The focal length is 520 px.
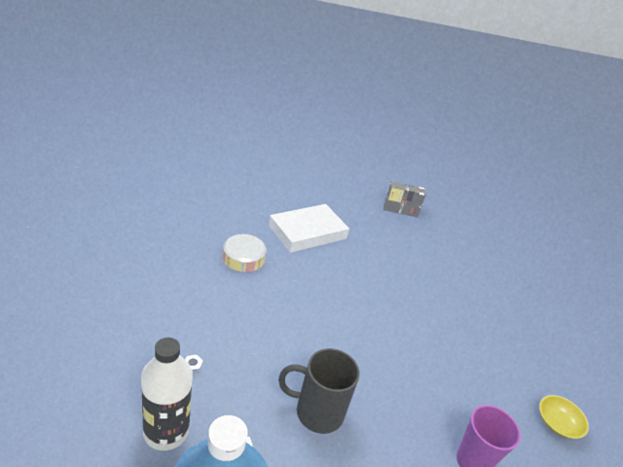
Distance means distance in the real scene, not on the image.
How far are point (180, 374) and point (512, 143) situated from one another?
148.2 centimetres

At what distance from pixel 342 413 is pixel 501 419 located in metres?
0.23

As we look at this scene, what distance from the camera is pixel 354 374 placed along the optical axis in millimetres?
763

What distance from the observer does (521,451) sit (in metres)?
0.81

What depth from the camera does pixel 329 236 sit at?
1.14m

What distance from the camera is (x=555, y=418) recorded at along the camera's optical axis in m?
0.87

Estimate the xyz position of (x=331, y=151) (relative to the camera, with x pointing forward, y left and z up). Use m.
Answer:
(1.496, -0.057, 0.235)

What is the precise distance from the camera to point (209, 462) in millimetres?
421

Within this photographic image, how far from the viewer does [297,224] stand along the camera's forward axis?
44.68 inches

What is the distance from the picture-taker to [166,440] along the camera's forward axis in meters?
0.70

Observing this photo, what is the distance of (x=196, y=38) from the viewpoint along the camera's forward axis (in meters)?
2.05

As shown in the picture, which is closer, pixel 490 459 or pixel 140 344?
pixel 490 459

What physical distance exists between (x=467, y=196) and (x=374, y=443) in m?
0.84

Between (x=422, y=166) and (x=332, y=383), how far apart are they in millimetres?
872

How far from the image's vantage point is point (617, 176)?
1.70 meters

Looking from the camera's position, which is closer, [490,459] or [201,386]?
[490,459]

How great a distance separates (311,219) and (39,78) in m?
0.98

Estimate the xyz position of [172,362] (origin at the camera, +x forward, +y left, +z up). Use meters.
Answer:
(0.637, 0.169, -0.157)

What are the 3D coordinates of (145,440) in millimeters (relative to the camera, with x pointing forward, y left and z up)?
(720, 228, -285)

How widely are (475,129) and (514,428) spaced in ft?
4.18
